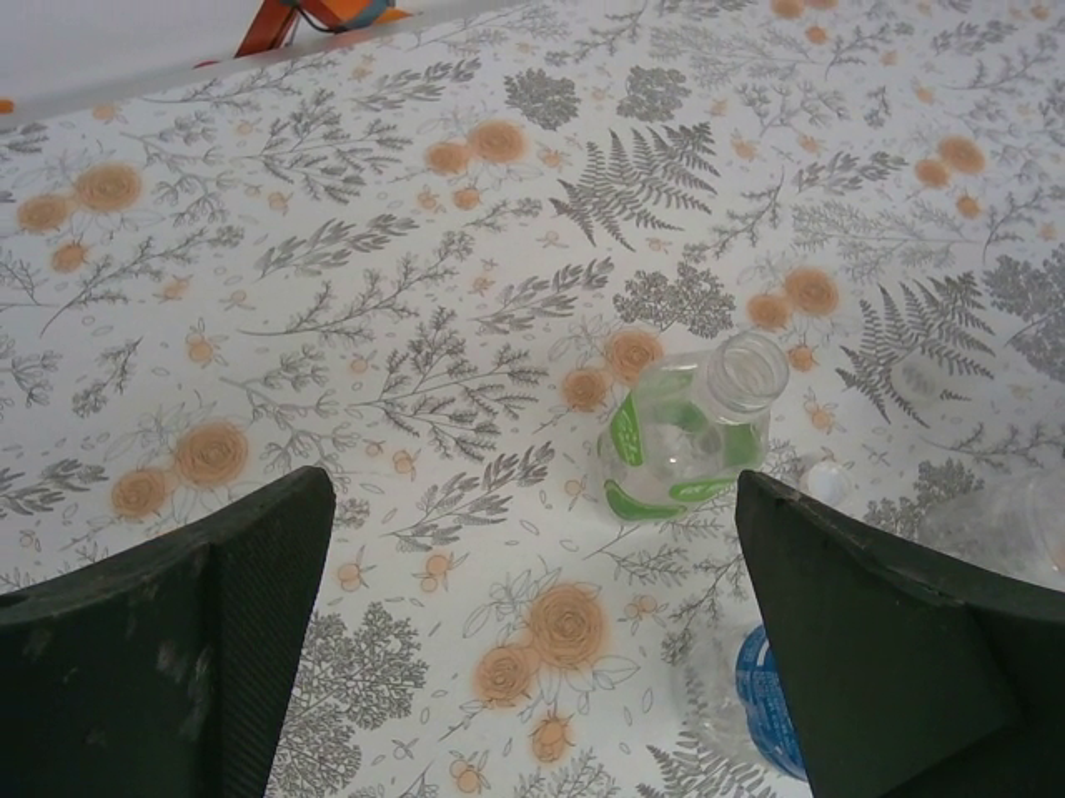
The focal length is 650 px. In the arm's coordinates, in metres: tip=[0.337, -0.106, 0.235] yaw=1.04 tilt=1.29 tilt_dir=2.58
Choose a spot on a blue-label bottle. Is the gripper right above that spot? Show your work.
Blue-label bottle: pixel (762, 707)
Spot straight below the gripper: (488, 603)
Error right in the image: about 0.110 m
Error up in the image: about -0.050 m
Image right, in the arm's axes = (cos(yaw), sin(yaw)) = (cos(1.04), sin(1.04)) = (0.506, 0.862)
Image up, in the arm's axes = (-sin(yaw), cos(yaw)) = (-0.862, 0.506)
Move = error right * image right + error up * image up = 0.110 * (0.506, 0.862) + (-0.050) * (-0.862, 0.506) = (0.099, 0.070) m
New position = tip + move = (0.337, -0.106) + (0.099, 0.070) = (0.436, -0.036) m
Distance to move = sqrt(0.099^2 + 0.070^2) = 0.121 m
Lined up (within 0.02 m)? 0.121 >= 0.02, so no
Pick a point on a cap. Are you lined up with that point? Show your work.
Cap: pixel (824, 482)
Spot straight below the gripper: (488, 603)
Error right in the image: about 0.206 m
Error up in the image: about 0.076 m
Image right, in the arm's axes = (cos(yaw), sin(yaw)) = (cos(1.04), sin(1.04)) = (0.506, 0.862)
Image up, in the arm's axes = (-sin(yaw), cos(yaw)) = (-0.862, 0.506)
Move = error right * image right + error up * image up = 0.206 * (0.506, 0.862) + 0.076 * (-0.862, 0.506) = (0.039, 0.216) m
New position = tip + move = (0.337, -0.106) + (0.039, 0.216) = (0.376, 0.110) m
Distance to move = sqrt(0.039^2 + 0.216^2) = 0.219 m
Lined up (within 0.02 m)? 0.219 >= 0.02, so no
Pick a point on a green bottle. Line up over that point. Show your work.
Green bottle: pixel (691, 441)
Spot straight below the gripper: (488, 603)
Error right in the image: about 0.080 m
Error up in the image: about 0.054 m
Image right, in the arm's axes = (cos(yaw), sin(yaw)) = (cos(1.04), sin(1.04)) = (0.506, 0.862)
Image up, in the arm's axes = (-sin(yaw), cos(yaw)) = (-0.862, 0.506)
Move = error right * image right + error up * image up = 0.080 * (0.506, 0.862) + 0.054 * (-0.862, 0.506) = (-0.006, 0.096) m
New position = tip + move = (0.337, -0.106) + (-0.006, 0.096) = (0.331, -0.010) m
Distance to move = sqrt((-0.006)^2 + 0.096^2) = 0.096 m
Lined up before the move (within 0.02 m)? 0.096 >= 0.02, so no
